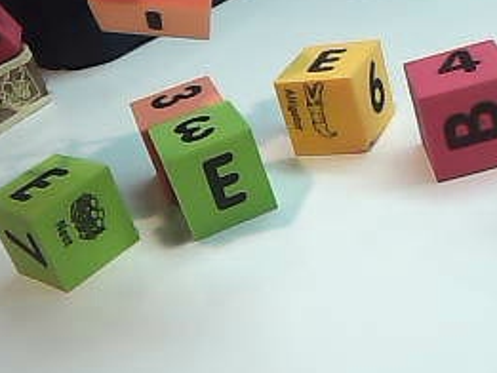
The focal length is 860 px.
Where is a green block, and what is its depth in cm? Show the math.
Location: (59, 217)
Endpoints: (10, 253), (117, 188)
Size in pixels = √((117 - 10)² + (253 - 188)²) = 125 px
True size ≈ 6.8 cm
Depth = focal length · true size / size in pixels = 860 · 6.8 / 125 = 46.8 cm
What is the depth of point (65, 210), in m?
0.45
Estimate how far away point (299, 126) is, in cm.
51.1
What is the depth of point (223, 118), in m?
0.47
